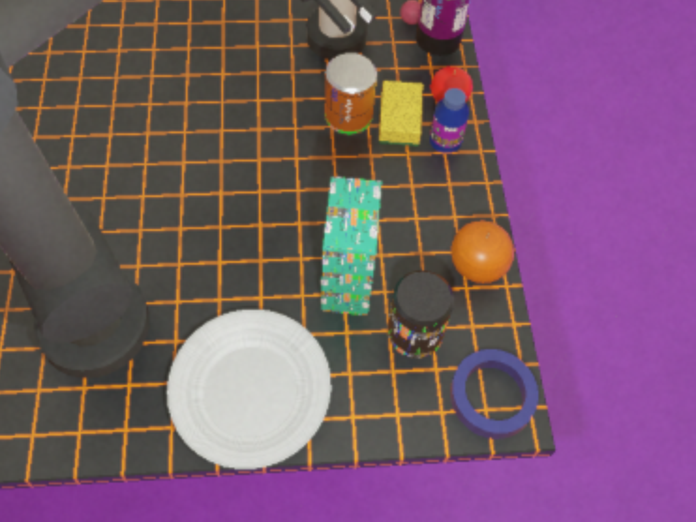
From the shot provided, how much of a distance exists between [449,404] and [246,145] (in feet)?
1.574

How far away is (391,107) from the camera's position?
131.1 centimetres

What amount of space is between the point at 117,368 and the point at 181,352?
0.277 ft

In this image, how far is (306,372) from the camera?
1145 millimetres

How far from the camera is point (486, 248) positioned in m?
1.163

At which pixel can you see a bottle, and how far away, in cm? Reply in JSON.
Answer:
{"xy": [449, 121], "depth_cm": 125.3}

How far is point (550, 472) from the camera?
194.2 centimetres

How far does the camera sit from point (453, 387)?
1.129m

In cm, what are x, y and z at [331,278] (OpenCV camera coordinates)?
(-2.1, 2.1, 110.7)

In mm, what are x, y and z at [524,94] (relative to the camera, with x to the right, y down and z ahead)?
(489, -459, 2409)

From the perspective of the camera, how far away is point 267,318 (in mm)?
1165

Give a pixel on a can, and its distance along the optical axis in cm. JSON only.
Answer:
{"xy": [419, 312], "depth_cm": 107.9}

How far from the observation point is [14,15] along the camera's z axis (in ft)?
2.295

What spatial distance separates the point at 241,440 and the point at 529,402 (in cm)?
35.7

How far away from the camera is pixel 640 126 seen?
2372mm
